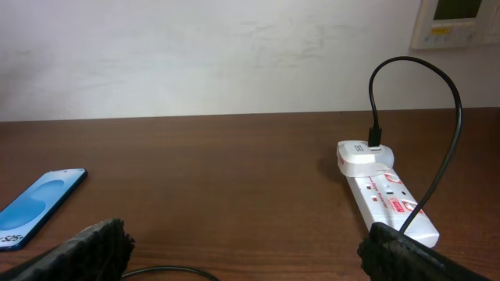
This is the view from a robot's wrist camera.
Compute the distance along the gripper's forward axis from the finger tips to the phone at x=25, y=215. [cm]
19.4 cm more.

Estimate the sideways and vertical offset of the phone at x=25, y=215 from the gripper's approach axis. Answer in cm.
You'd move 30.4 cm to the left and 16.5 cm down.

